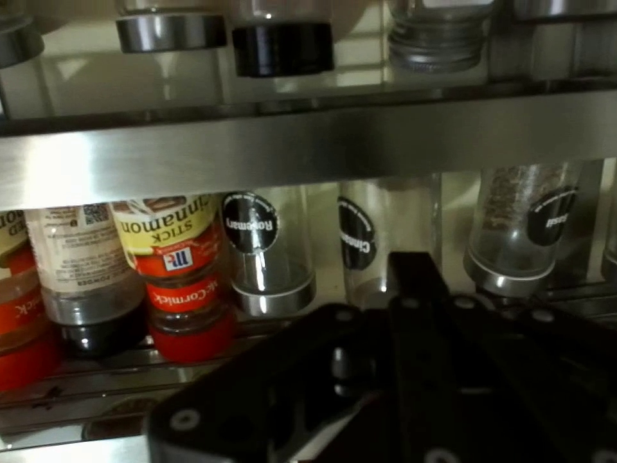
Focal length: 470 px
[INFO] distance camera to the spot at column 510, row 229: 216 millimetres
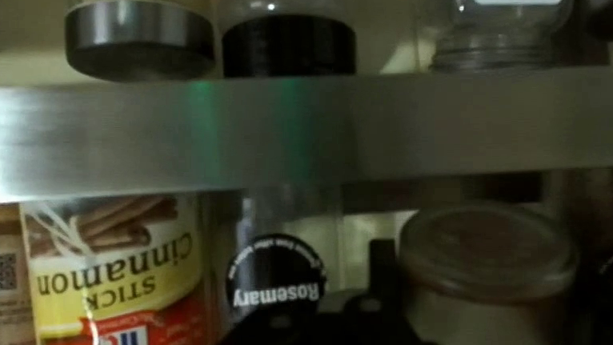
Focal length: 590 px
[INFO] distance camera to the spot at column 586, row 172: 163 millimetres
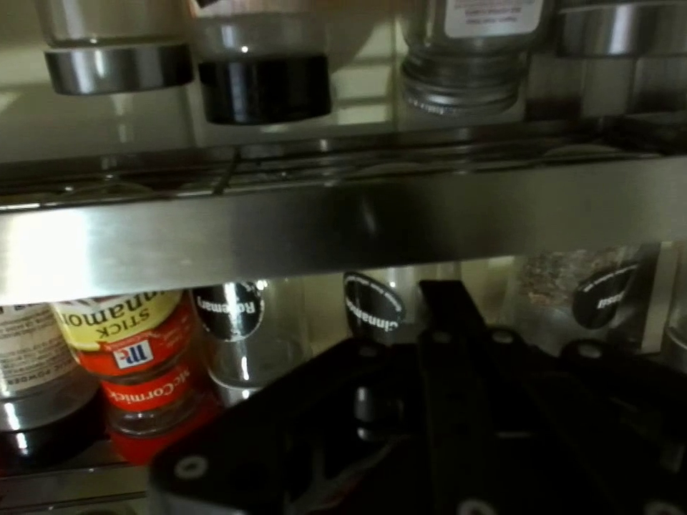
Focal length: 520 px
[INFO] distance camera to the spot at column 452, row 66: 168 millimetres
